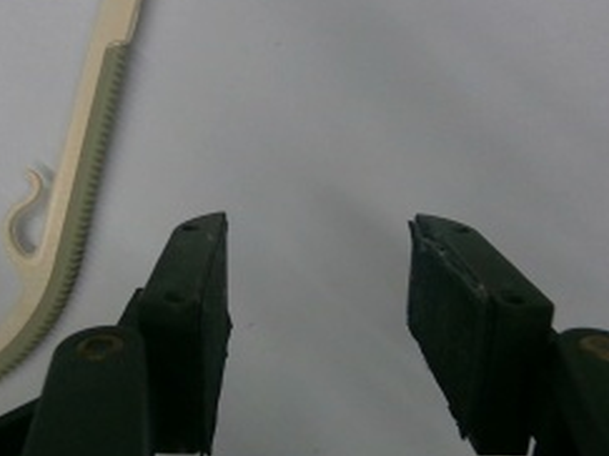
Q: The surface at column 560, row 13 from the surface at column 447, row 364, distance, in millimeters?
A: That's roughly 125 mm.
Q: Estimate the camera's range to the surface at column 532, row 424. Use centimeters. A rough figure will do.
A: Close to 8 cm.
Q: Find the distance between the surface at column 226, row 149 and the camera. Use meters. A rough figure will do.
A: Close to 0.16 m.
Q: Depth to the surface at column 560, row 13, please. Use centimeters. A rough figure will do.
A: The camera is 16 cm from the surface at column 560, row 13.
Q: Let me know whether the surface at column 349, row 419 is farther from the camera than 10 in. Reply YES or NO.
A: NO.
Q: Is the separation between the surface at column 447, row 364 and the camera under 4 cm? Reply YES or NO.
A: NO.
